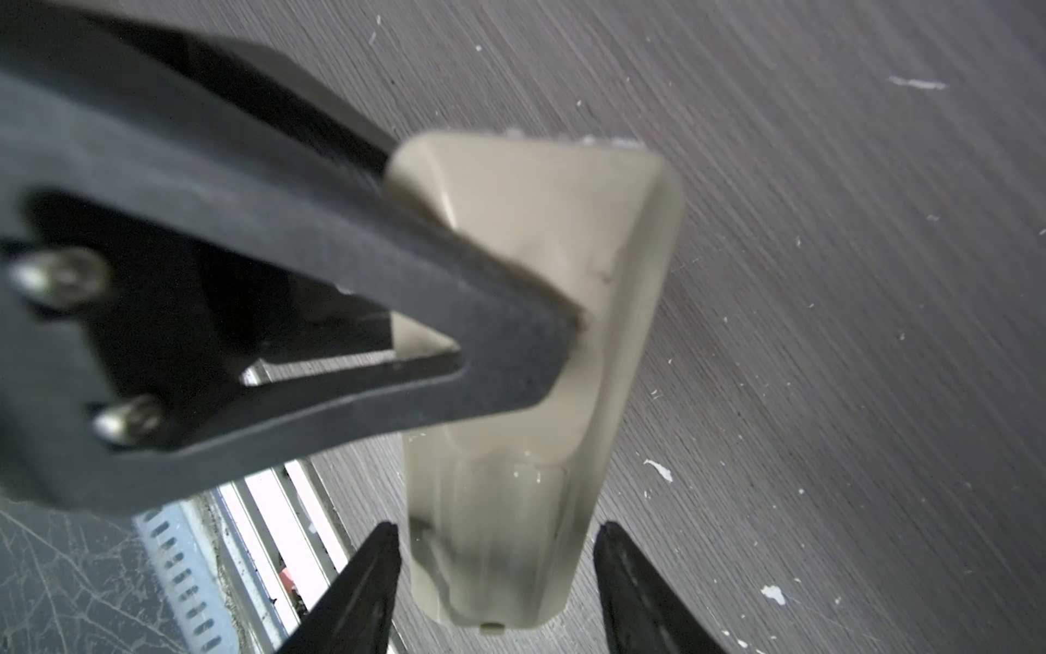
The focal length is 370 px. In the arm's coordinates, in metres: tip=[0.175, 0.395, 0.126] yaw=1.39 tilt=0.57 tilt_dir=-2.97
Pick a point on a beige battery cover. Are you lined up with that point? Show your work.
Beige battery cover: at (572, 210)
Spot straight below the gripper: (539, 441)
Offset right in the picture ~ 0.021 m
Offset up in the picture ~ 0.063 m
Picture right, in the arm's axes = (cos(yaw), sin(yaw)) = (cos(1.39), sin(1.39)) = (0.180, 0.984)
Picture up, in the arm's axes = (-sin(yaw), cos(yaw)) = (-0.984, 0.180)
Move = offset right * picture right + offset up * picture up = 0.021 * (0.180, 0.984) + 0.063 * (-0.984, 0.180) = (-0.058, 0.032) m
New position = tip + move = (0.175, 0.395) + (-0.058, 0.032) = (0.117, 0.427) m
Length of the move = sqrt((-0.058)**2 + 0.032**2) = 0.066 m
Lined up (within 0.02 m)? 0.066 >= 0.02, so no
